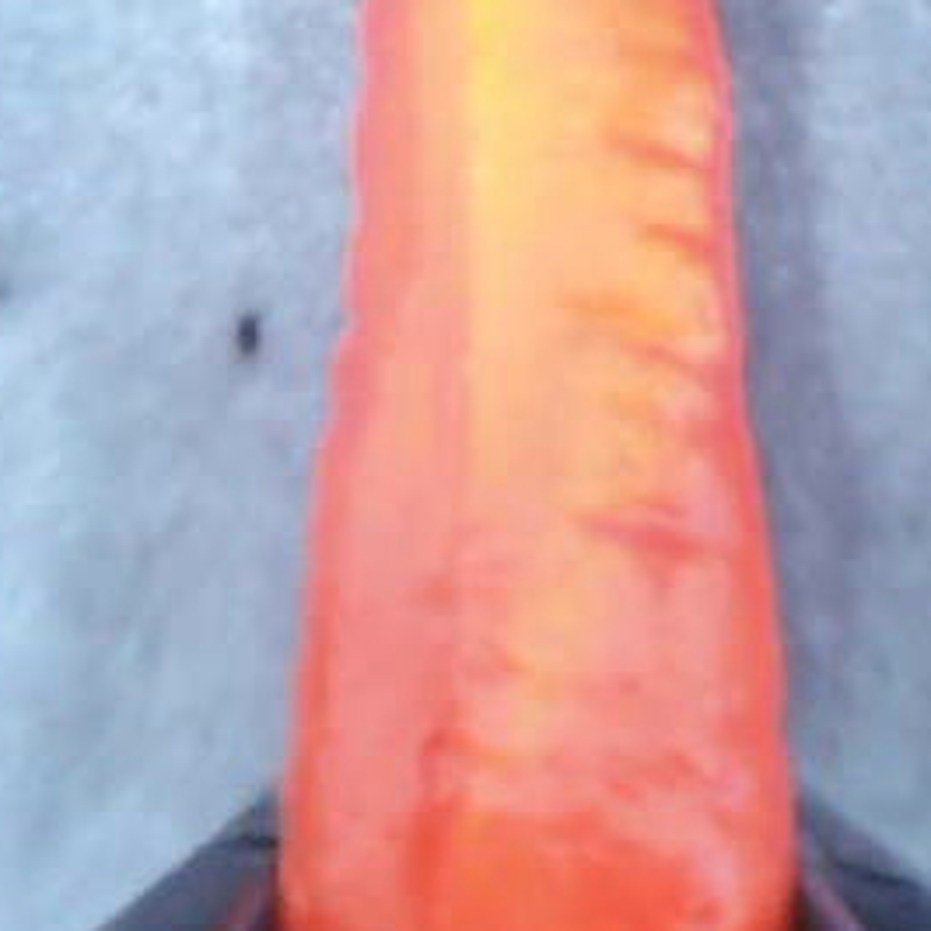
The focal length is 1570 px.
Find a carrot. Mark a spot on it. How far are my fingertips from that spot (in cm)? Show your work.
Where the fingertips would meet: pixel (534, 831), depth: about 13.4 cm
Carrot: pixel (533, 607), depth: about 9.7 cm
Ahead = object depth - fingertip depth = 9.7 - 13.4 = -3.7 cm
Right of the fingertips: about 0.0 cm
Down from the fingertips: about -2.1 cm
Distance = sqrt(ahead^2 + right^2 + down^2) = sqrt((-3.7)^2 + 0.0^2 + (-2.1)^2) = 4.3 cm
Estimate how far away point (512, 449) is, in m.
0.101
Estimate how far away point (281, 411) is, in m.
0.147
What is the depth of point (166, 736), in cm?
14.8
